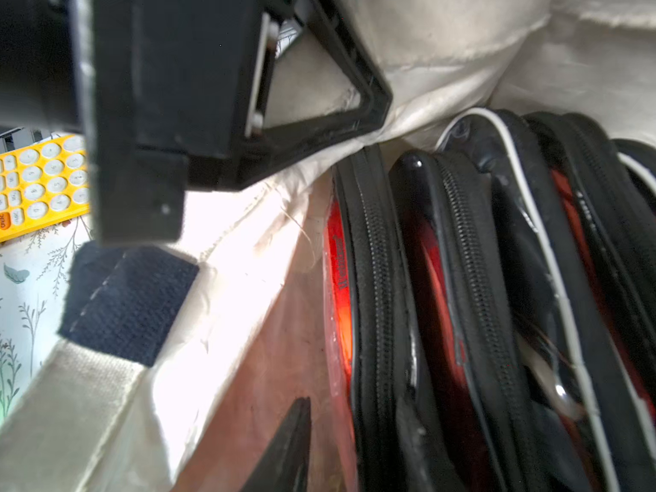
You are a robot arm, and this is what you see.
gripper aim correction toward the black pouch located at (399, 472): right 12 mm and down 5 mm
tool tip to the yellow calculator located at (23, 189) along axis: 197 mm
lateral move to align with the yellow calculator located at (23, 189): left 312 mm
